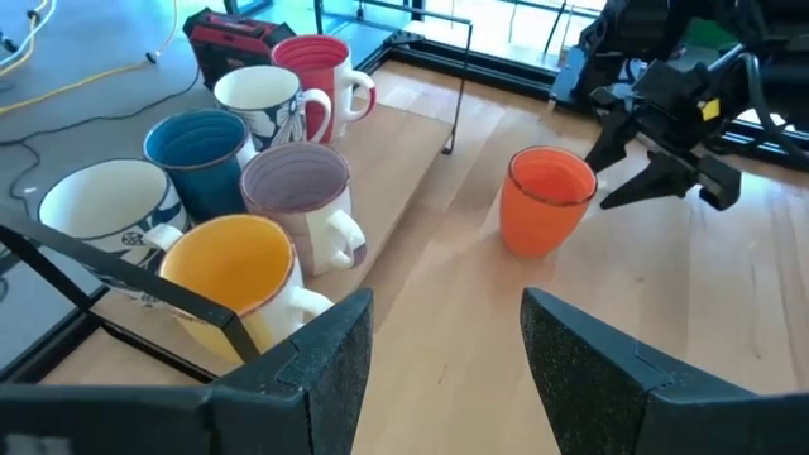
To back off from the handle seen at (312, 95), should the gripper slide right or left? Right
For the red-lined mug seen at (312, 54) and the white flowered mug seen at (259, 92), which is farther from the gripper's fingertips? The red-lined mug
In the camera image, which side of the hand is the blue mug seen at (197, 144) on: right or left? Left
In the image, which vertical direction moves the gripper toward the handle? Up
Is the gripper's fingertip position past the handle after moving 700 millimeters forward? Yep
